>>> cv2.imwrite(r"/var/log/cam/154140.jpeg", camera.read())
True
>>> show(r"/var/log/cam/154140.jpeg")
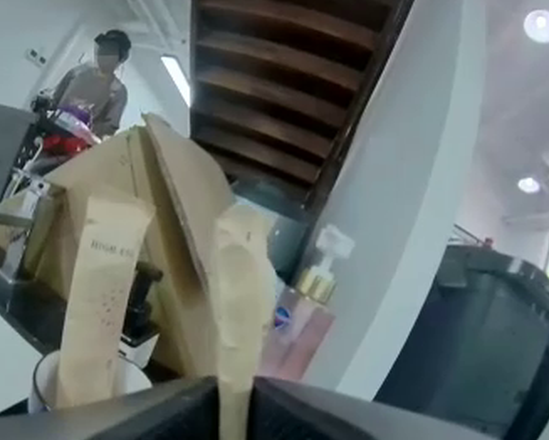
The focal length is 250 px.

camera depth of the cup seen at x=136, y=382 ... 13.2 centimeters
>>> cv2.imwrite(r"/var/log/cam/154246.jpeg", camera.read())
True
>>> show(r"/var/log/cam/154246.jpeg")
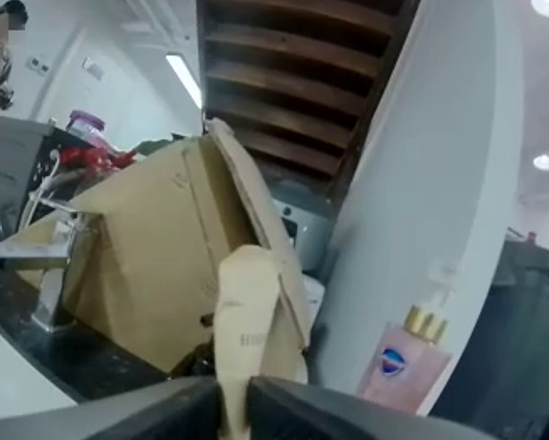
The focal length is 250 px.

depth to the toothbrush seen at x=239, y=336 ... 10.0 centimeters
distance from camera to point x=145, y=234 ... 27.3 centimeters
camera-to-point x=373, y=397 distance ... 20.1 centimeters
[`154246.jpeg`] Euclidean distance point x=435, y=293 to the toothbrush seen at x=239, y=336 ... 20.4 centimeters
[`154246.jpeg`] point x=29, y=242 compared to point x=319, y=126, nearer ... Point x=29, y=242
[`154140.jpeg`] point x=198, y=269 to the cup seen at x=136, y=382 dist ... 16.1 centimeters
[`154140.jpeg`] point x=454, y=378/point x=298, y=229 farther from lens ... Point x=298, y=229
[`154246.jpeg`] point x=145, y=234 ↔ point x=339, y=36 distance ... 172.8 centimeters
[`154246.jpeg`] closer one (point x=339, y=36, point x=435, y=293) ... Point x=435, y=293
